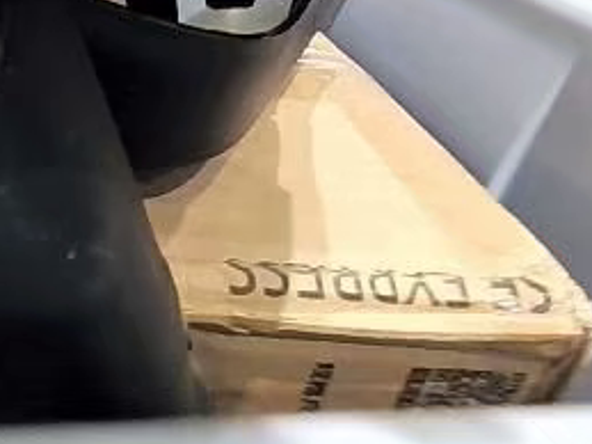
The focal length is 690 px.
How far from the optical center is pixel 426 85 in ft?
0.79

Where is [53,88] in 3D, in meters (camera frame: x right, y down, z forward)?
(-0.022, -0.012, 0.059)

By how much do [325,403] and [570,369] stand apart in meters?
0.04

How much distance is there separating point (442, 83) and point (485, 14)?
0.02 meters

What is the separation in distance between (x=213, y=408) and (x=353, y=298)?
30mm

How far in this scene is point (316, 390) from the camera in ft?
0.39

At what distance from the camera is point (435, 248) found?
13.8 centimetres

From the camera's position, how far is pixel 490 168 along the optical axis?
20.7 cm

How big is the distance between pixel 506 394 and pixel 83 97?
0.10 metres

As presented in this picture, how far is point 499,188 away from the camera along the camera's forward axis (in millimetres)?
201

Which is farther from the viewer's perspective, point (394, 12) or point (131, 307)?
point (394, 12)

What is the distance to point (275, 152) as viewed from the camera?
0.15m

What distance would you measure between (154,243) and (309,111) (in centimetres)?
10.7

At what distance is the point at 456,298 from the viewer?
0.417 ft

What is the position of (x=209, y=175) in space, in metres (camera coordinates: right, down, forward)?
(-0.018, -0.010, 0.140)

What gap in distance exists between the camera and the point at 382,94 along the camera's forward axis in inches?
7.71

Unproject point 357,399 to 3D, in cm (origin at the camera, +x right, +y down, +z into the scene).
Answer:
(1.0, 3.0, 12.2)

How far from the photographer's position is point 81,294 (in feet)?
0.21

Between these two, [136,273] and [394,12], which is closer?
[136,273]

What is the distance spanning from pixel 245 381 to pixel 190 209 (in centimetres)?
3.4
